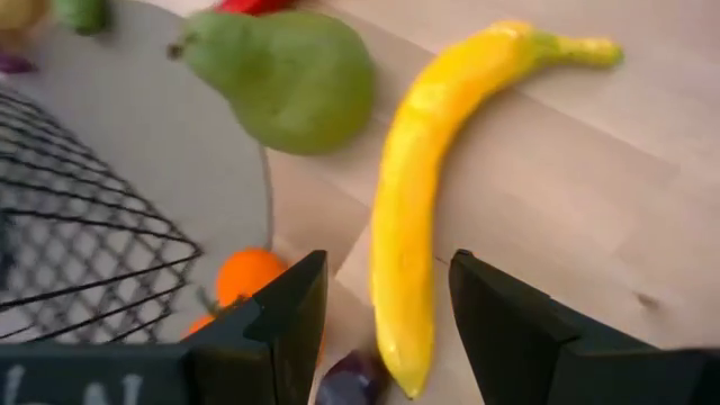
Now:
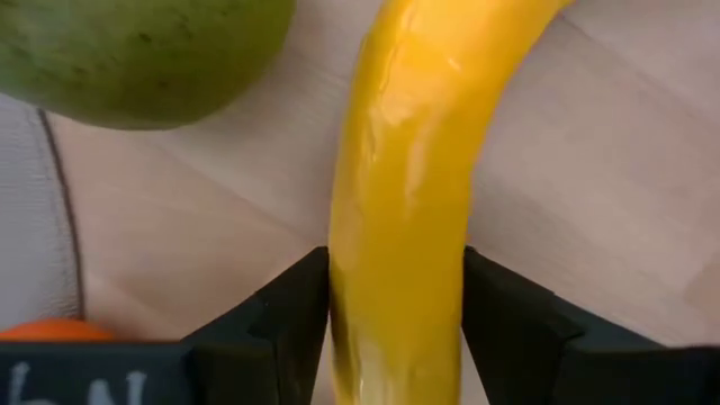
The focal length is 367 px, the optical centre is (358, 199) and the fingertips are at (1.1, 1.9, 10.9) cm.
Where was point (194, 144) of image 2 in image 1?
[331, 170]
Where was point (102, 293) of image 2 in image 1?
[279, 241]
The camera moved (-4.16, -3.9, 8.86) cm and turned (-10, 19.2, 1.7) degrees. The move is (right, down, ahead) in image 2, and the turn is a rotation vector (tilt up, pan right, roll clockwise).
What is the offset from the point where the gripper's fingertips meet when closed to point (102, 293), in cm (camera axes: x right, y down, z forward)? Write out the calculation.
Match in image 1: (279, 241)
Lens distortion: small
Without the rotation = (279, 241) rotated by (10, -19.2, -1.7) degrees = (136, 182)
Parallax in y = 182 − 293 = -111 px
Pixels from centre = 182 − 199 = -17 px
Depth = (focal length × move down − pixels from centre × move ahead) ÷ parallax = (367 × (-3.9) − (-17) × 8.86) ÷ (-111) = (-1431.3 − (-150.62)) ÷ (-111) = -1280.68 ÷ (-111) = 11.5 cm
Right of the camera = (x − centre x) × depth ÷ focal length = (102 − 358) × 11.5 ÷ 367 = -8.0 cm
Down from the camera = (y − centre y) × depth ÷ focal length = (293 − 199) × 11.5 ÷ 367 = 2.9 cm
From the fingertips = (right, down, depth) − fingertips = (-8.0, 2.9, 11.5) − (1.1, 1.9, 10.9) = (-9.1, 1.0, 0.6) cm
Is that point where the fingertips would close? no
